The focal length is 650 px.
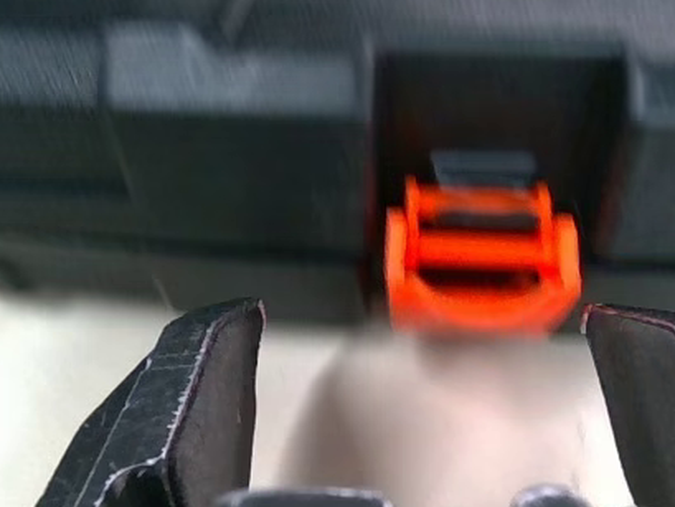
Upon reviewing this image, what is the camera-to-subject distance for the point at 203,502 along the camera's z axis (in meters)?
0.064

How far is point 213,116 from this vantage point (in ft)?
0.293

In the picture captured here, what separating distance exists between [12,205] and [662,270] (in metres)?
0.103

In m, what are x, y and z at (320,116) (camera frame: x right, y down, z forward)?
(-0.002, -0.018, 0.087)

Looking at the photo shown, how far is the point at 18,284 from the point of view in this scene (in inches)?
5.12

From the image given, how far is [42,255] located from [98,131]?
1.35 inches

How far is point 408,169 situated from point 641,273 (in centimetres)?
4.0

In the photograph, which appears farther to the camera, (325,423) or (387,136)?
(325,423)

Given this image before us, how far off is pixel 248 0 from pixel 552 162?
5.2 cm

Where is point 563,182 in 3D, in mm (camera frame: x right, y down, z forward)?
(35, -11, 99)

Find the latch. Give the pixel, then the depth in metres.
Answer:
[482,260], 0.096 metres

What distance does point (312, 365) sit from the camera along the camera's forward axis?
0.417 feet

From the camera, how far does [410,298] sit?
95 mm

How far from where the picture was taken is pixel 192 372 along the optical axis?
0.238 ft

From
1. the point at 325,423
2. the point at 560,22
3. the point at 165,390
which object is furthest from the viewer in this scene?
the point at 325,423

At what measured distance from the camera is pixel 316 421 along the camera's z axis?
11.9cm

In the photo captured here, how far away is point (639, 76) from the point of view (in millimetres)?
84

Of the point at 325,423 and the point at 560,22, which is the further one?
the point at 325,423
